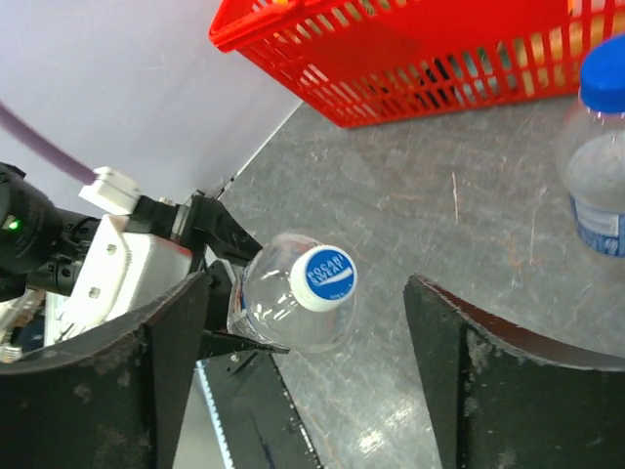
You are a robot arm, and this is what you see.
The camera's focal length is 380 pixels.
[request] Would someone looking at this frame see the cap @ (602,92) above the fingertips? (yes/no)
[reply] Yes.
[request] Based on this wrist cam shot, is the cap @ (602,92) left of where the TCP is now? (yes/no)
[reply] no
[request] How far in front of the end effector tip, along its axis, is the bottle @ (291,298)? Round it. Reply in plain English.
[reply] Moving straight along its axis, the tool tip reaches the level of the bottle @ (291,298) after 2 cm.
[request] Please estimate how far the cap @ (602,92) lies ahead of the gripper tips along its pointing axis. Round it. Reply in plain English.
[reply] The along-axis distance from the fingertips to the cap @ (602,92) works out to 7 cm.
